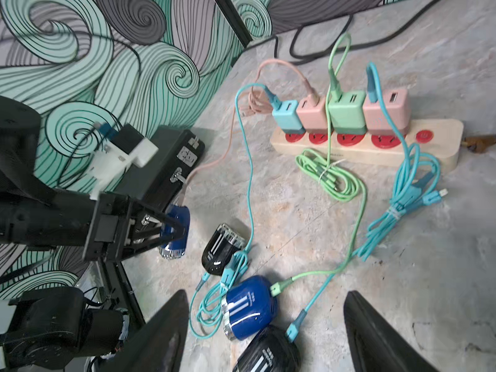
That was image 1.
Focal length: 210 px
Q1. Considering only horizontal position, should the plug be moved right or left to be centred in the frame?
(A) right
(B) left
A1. B

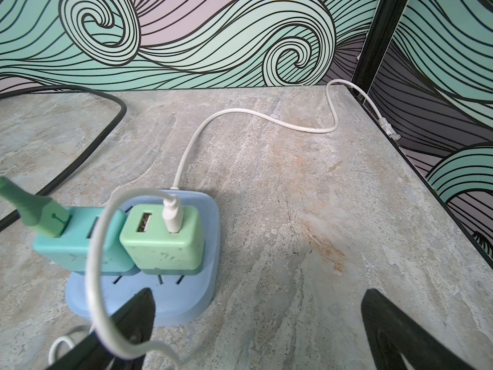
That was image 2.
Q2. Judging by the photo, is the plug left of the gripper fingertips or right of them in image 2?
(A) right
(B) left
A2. B

